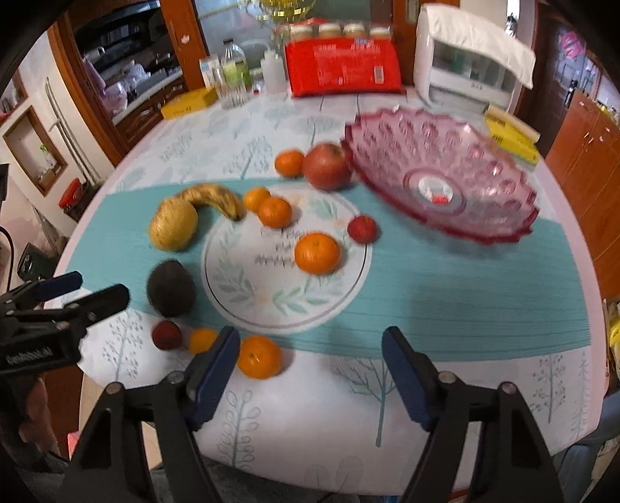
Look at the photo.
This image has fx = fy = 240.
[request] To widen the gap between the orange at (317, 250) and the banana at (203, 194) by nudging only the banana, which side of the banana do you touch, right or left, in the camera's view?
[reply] Right.
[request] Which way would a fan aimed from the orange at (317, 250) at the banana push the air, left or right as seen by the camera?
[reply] Left.
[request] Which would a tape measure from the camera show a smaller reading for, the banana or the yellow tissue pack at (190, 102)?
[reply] The banana.
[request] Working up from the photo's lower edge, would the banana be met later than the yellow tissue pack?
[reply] No.
